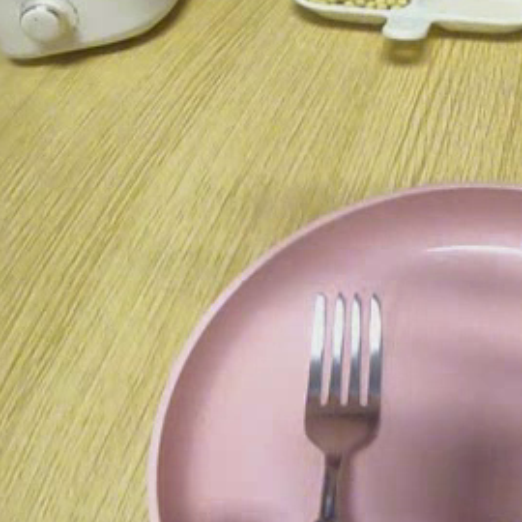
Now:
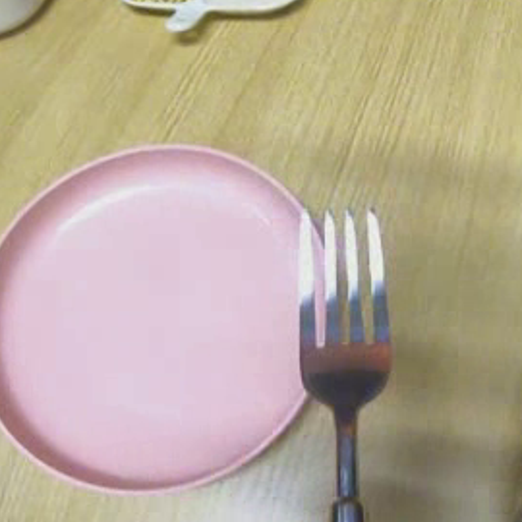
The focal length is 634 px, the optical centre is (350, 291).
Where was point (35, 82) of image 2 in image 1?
[174, 107]
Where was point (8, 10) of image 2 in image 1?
[129, 9]
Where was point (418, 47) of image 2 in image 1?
out of view
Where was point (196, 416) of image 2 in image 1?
out of view
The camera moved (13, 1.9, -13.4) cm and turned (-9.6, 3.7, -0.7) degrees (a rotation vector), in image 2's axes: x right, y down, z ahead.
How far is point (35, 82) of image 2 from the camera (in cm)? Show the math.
In image 1: (174, 107)
Lens distortion: too large to triangulate
Depth ≈ 41.1 cm
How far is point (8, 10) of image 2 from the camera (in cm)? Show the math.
In image 1: (129, 9)
Lens distortion: too large to triangulate
Depth ≈ 40.8 cm
